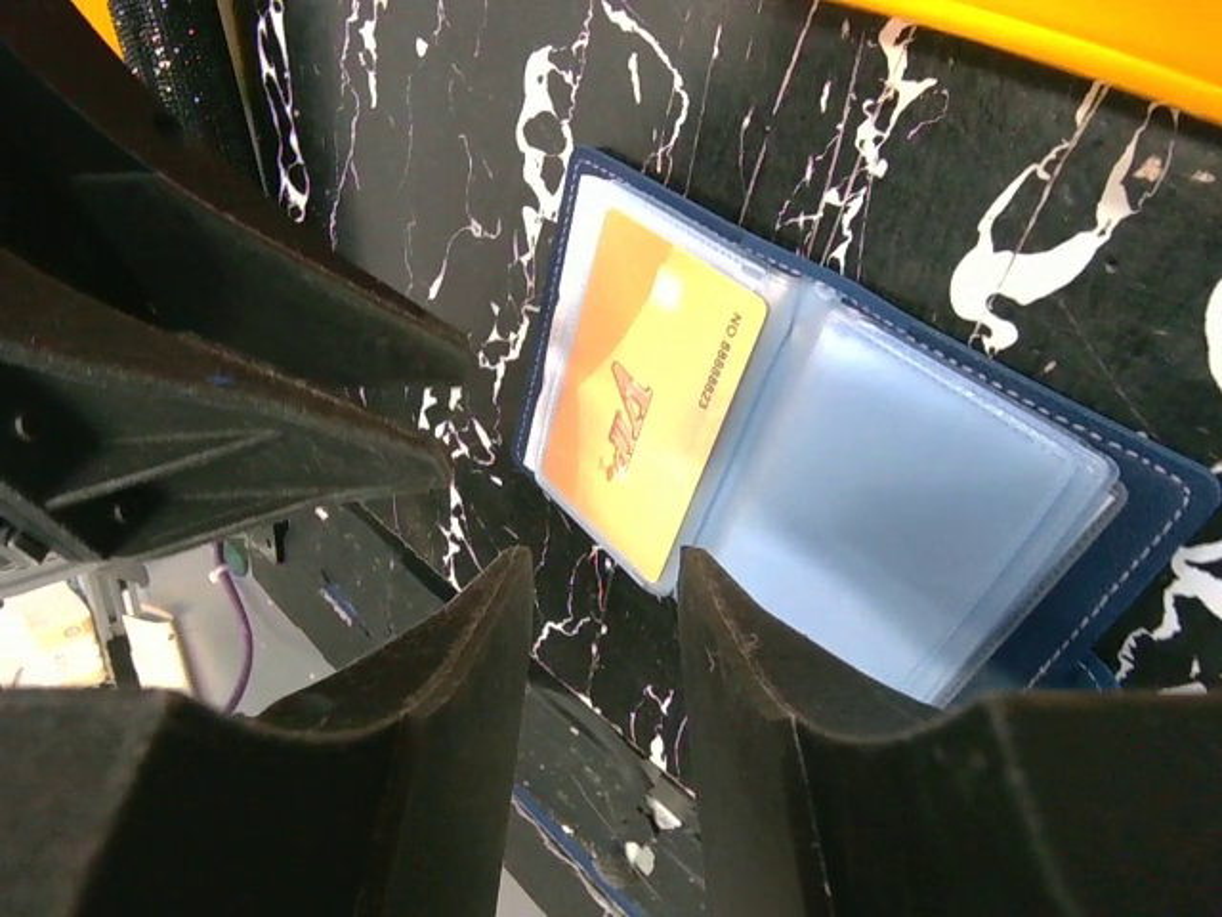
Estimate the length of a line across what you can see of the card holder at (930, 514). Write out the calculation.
True size: about 15.3 cm
Opposite edges: (542, 329), (1107, 621)
Size in the image = sqrt((1107 - 542)^2 + (621 - 329)^2) = 636 px
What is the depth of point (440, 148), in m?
0.240
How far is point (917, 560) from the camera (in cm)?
15.1
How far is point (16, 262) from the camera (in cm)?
12.3
